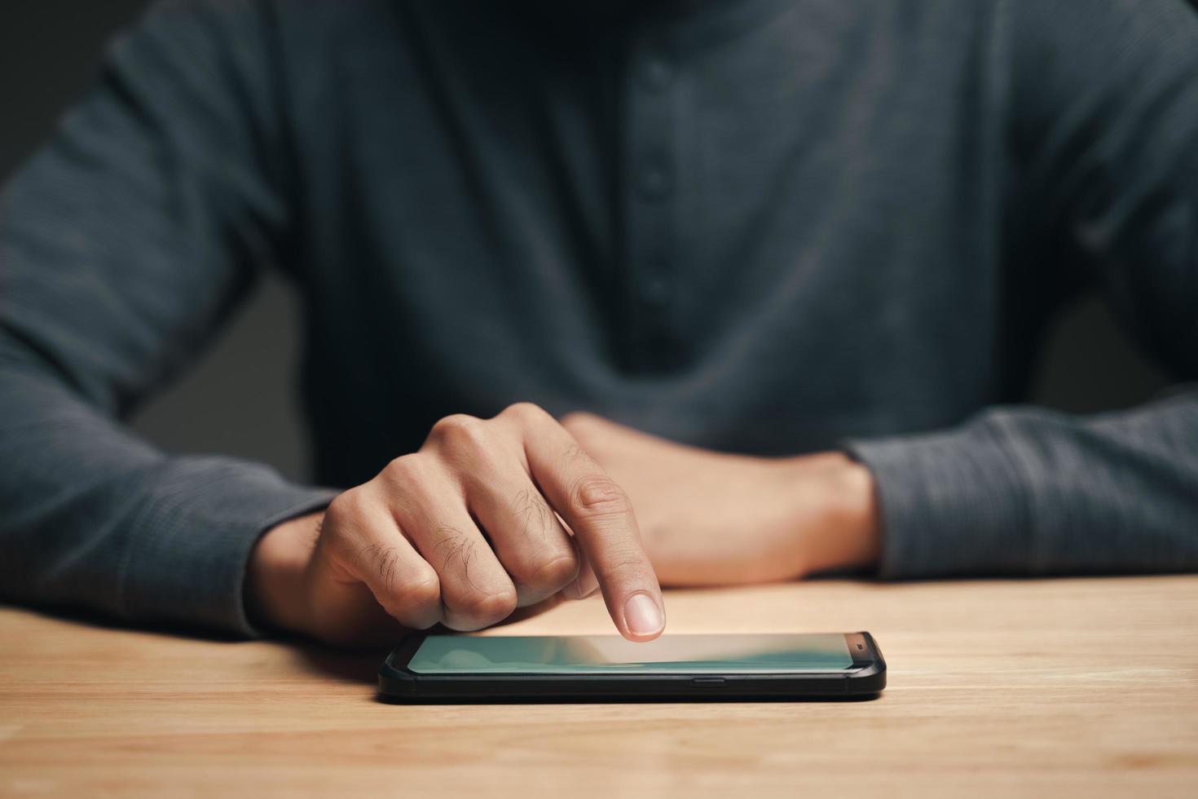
Question: State how much farther from the camera the surface at 724,568 is than the phone screen seen at 630,654.
Options: 81 millimeters | 117 millimeters
Answer: 117 millimeters

Question: Which lies at a shorter distance from the camera: the surface at 57,519 or the black phone case seen at 627,683?
Options: the black phone case seen at 627,683 | the surface at 57,519
Answer: the black phone case seen at 627,683

Question: Q: distance between the smartphone seen at 630,668 and the black phone case seen at 627,683?
Answer: 7 millimeters

Question: When you look at this picture and think about how far things are from the camera, which would you say is nearer, the surface at 678,513 or the smartphone?
Options: the surface at 678,513 | the smartphone
Answer: the smartphone

